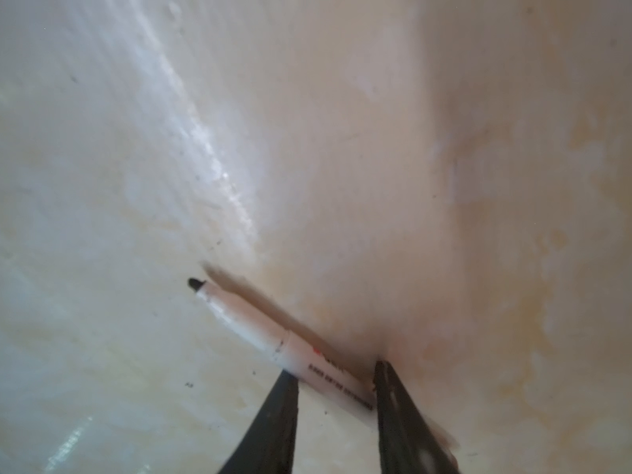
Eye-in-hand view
pixel (x=245, y=190) or pixel (x=568, y=448) nearer to camera pixel (x=245, y=190)
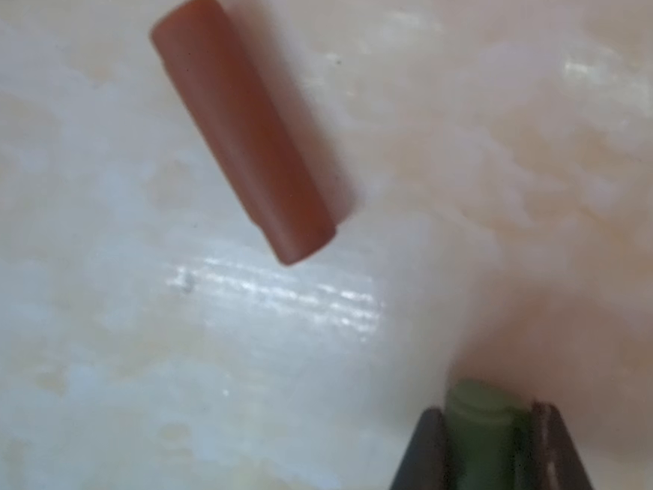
pixel (x=414, y=447) or pixel (x=271, y=345) nearer to camera pixel (x=414, y=447)
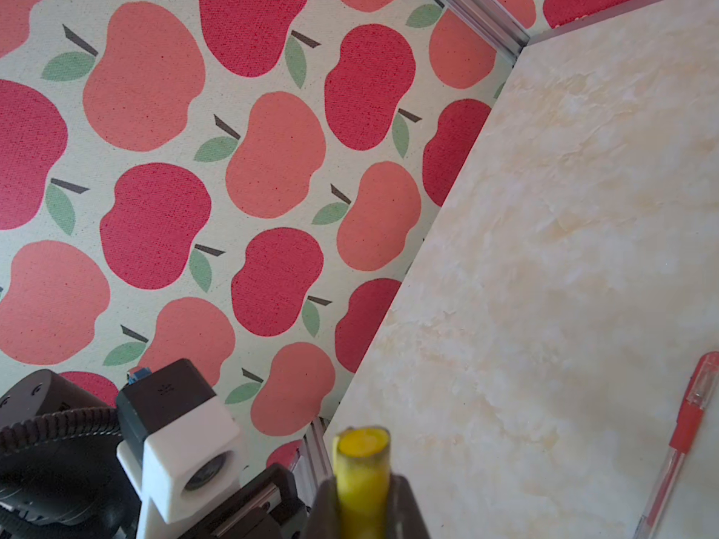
pixel (x=215, y=324) or pixel (x=420, y=385) nearer to camera pixel (x=420, y=385)
